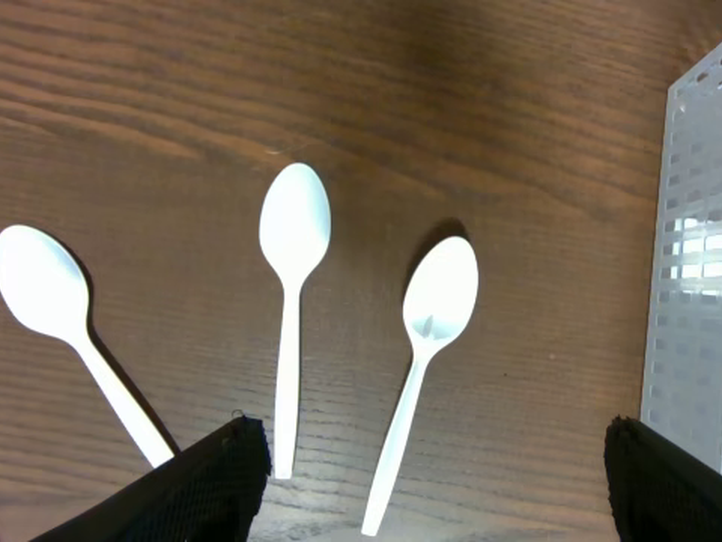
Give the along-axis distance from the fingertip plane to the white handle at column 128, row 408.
It's 123 mm.
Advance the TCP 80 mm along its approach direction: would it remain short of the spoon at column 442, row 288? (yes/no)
Yes.
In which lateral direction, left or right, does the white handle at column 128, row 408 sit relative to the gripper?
The white handle at column 128, row 408? left.
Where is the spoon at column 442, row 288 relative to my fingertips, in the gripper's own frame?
The fingertips will meet the spoon at column 442, row 288 after a gripper-frame move of 7 mm right, 53 mm down and 166 mm forward.
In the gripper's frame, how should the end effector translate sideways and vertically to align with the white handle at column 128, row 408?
It's 156 mm left and 102 mm down in the gripper's frame.
